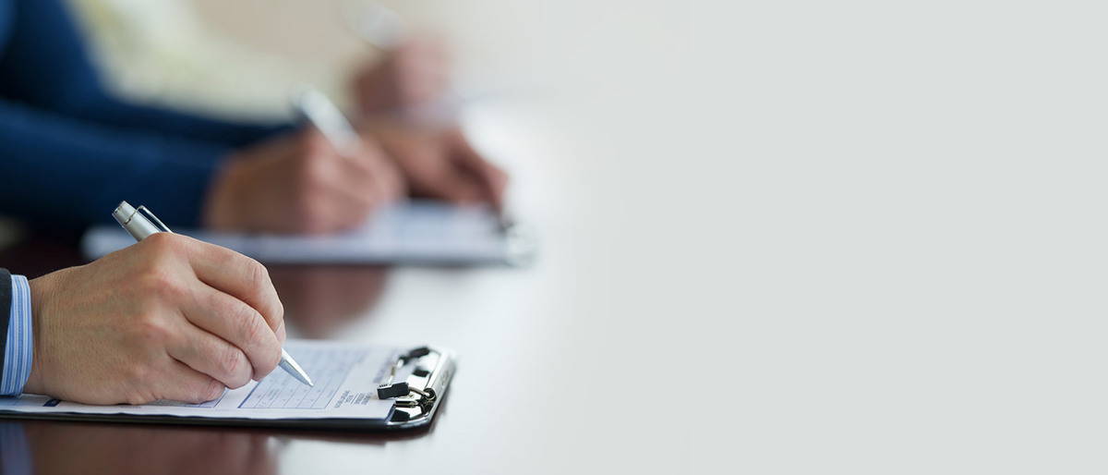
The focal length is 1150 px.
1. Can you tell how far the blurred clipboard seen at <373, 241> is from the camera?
85.9 centimeters
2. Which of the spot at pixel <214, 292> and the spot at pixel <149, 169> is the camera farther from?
the spot at pixel <149, 169>
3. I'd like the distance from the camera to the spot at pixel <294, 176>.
83.8 centimeters
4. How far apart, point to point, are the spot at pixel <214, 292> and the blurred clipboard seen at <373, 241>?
39.5 centimeters
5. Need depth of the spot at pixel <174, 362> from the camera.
46.7 centimeters
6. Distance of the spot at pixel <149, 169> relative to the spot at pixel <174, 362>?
44.9 centimeters
